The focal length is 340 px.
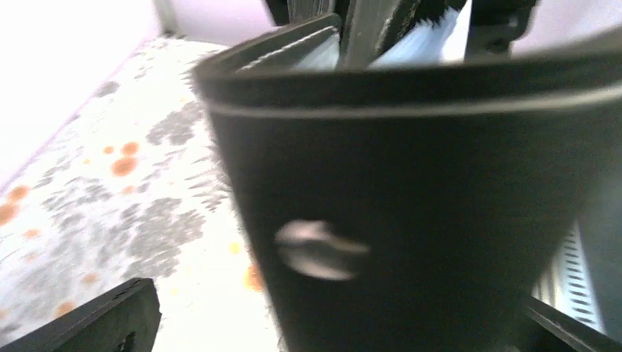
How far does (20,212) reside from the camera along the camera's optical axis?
50.9 centimetres

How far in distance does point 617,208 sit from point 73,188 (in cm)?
84.4

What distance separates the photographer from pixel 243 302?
432 millimetres

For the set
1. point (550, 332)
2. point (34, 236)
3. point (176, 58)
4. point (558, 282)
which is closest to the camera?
point (550, 332)

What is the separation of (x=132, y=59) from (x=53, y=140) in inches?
9.98

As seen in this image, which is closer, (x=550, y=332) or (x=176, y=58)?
(x=550, y=332)

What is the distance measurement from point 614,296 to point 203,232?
550mm

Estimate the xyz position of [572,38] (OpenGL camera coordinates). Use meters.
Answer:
(0.524, 0.274, -0.673)

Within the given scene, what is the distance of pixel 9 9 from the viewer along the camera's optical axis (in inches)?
19.63

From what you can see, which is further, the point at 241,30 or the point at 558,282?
the point at 241,30

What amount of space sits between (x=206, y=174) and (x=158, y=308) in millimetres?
477

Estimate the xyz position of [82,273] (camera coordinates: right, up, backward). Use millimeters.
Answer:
(-309, -132, -454)

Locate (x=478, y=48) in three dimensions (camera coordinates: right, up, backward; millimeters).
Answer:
(61, 46, -123)

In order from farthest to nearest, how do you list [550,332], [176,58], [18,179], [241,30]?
1. [241,30]
2. [176,58]
3. [18,179]
4. [550,332]

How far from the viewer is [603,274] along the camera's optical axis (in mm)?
448

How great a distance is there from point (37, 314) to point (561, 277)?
67.7cm

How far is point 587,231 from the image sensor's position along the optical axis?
0.486m

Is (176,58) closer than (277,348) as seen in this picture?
No

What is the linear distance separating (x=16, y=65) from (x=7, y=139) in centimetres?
11.7

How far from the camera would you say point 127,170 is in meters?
0.559

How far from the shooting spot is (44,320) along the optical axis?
1.369 feet

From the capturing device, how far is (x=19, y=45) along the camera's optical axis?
20.54 inches

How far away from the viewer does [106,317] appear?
7.3 cm
